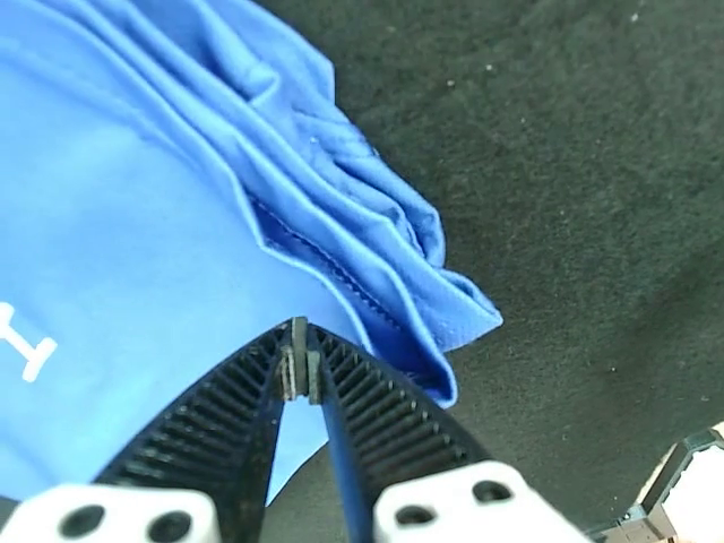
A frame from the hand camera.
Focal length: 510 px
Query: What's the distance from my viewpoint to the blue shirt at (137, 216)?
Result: The blue shirt at (137, 216) has a depth from the camera of 13.3 cm.
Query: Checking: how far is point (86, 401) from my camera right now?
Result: Seen from the camera, point (86, 401) lies at a depth of 15.8 cm.
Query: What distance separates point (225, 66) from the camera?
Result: In this image, the depth of point (225, 66) is roughly 12.0 cm.
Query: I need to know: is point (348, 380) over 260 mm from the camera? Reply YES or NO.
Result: NO
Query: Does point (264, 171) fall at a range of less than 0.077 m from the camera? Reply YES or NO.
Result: NO
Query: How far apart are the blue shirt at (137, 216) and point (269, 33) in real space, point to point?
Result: The 3D distance between the blue shirt at (137, 216) and point (269, 33) comes to 5.7 cm.
